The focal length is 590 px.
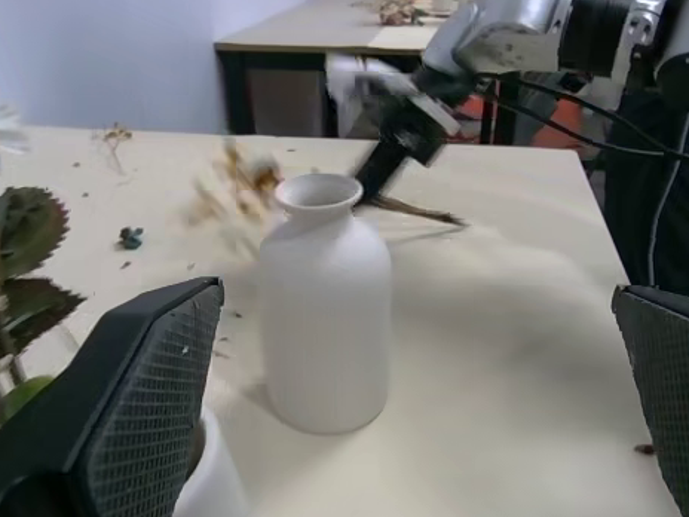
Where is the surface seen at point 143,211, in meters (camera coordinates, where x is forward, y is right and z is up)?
(0.613, -0.206, 0.048)

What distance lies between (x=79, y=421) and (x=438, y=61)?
42.8 cm

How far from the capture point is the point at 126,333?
76 mm

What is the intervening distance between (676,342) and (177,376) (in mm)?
70

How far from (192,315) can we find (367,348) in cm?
25.4

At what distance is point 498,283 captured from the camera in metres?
0.482

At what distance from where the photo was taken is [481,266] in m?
0.506

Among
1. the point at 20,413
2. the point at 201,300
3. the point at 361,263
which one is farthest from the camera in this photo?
the point at 361,263

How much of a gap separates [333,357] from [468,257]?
0.228m

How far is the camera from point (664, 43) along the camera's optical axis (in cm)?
36.6

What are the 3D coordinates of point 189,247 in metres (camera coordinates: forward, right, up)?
(0.549, -0.142, 0.010)

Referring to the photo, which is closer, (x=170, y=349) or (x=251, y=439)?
(x=170, y=349)

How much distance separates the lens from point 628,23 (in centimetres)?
37.1

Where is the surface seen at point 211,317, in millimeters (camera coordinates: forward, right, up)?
(98, -22, -10)

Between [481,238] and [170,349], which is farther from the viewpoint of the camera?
[481,238]

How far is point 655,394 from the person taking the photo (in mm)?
85

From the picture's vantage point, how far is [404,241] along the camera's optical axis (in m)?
0.543

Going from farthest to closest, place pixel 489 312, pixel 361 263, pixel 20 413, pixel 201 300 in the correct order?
pixel 489 312 > pixel 361 263 > pixel 201 300 > pixel 20 413

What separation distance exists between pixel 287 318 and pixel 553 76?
288mm

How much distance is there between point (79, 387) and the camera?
0.066 meters

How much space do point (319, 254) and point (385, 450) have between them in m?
0.125

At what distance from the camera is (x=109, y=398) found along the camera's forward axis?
0.065 m

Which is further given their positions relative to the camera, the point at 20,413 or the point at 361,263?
the point at 361,263
